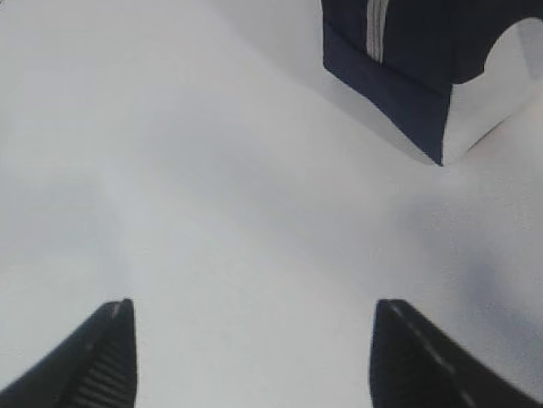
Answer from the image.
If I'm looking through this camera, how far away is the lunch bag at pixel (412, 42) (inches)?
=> ~13.5 in
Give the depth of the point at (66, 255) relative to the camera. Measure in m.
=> ~0.498 m
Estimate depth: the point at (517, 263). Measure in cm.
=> ~42.3 cm
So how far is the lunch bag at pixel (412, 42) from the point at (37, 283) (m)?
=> ~0.372 m
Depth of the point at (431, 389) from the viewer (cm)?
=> ~8.6 cm
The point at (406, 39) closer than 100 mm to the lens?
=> no
